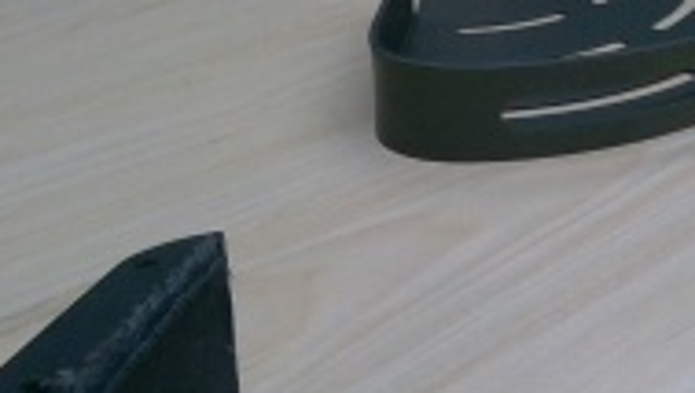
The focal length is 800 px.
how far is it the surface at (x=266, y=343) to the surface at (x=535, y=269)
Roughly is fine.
87 mm.
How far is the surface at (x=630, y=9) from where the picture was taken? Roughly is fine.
390 mm.
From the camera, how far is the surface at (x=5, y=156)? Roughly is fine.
340 mm.
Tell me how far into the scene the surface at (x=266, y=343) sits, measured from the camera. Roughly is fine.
241 mm.
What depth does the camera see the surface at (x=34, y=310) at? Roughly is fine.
265 mm.
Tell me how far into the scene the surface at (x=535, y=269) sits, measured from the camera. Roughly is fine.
251 mm.
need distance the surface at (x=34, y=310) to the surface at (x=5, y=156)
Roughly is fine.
98 mm.
